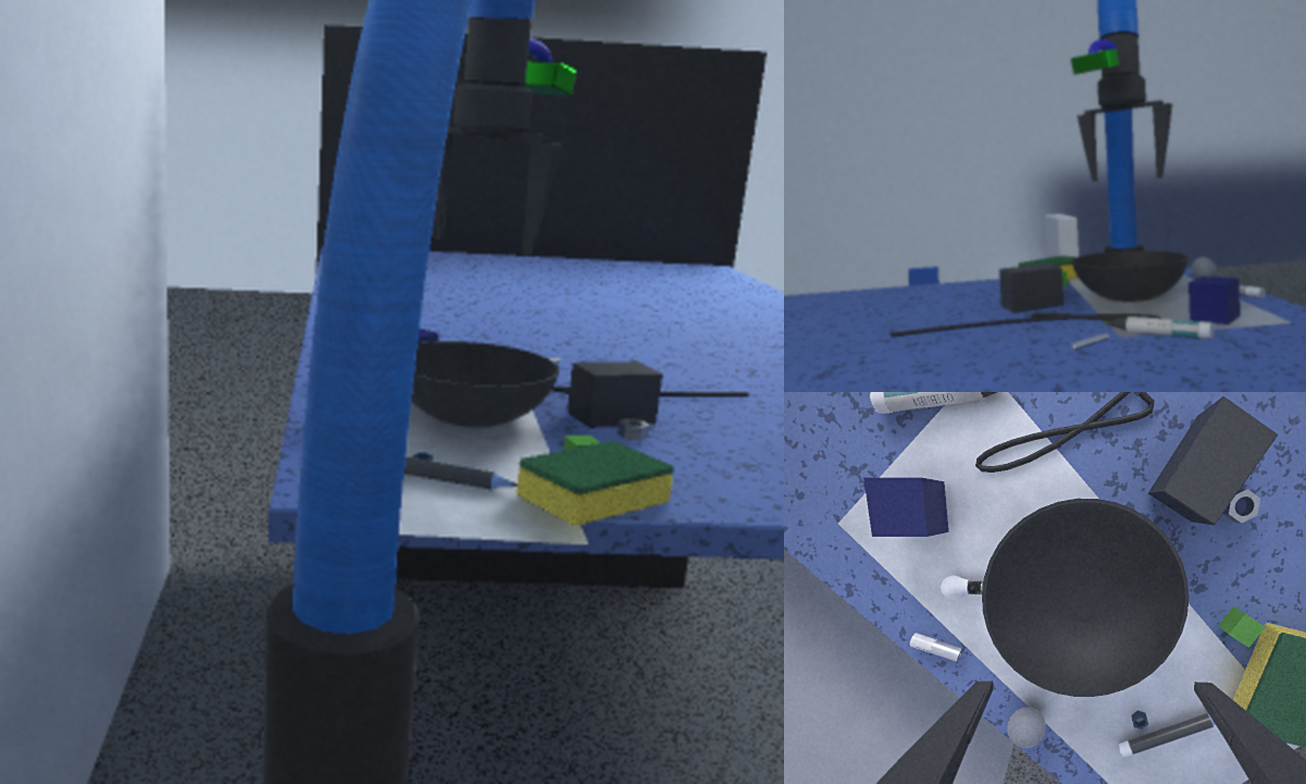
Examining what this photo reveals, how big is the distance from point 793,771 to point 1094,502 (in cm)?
58.9

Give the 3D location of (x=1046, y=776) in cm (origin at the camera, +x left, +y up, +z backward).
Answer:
(-0.9, -74.9, -131.5)

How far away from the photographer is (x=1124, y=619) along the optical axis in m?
0.32

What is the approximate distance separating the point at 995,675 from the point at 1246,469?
30.1cm

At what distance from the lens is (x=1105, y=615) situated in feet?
1.08

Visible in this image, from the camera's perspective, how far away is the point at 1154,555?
284mm

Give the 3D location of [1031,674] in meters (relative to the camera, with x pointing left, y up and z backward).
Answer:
(0.012, -0.078, -0.298)

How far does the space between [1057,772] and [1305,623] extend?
0.31 m

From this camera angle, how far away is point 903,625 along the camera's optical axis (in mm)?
356

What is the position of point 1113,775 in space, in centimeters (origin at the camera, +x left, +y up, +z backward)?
(-8.1, -21.8, -37.8)

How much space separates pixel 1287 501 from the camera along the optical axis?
0.29m

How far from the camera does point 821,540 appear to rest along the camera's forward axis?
342 millimetres

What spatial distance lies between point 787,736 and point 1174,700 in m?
0.58

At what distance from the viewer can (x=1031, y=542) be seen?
298 mm

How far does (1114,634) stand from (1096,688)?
0.06 meters

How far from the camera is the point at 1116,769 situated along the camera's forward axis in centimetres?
37.6

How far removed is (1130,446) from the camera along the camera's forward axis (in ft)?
0.96

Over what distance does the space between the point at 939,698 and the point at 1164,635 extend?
0.69 m
